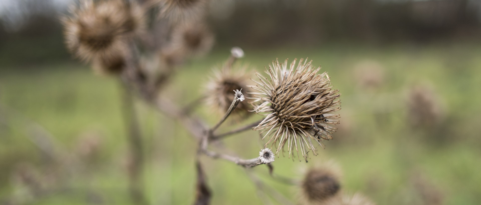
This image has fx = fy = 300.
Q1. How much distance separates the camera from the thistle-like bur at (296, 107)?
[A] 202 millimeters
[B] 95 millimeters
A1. B

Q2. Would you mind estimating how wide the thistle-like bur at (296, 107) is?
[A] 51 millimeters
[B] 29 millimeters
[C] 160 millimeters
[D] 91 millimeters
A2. B

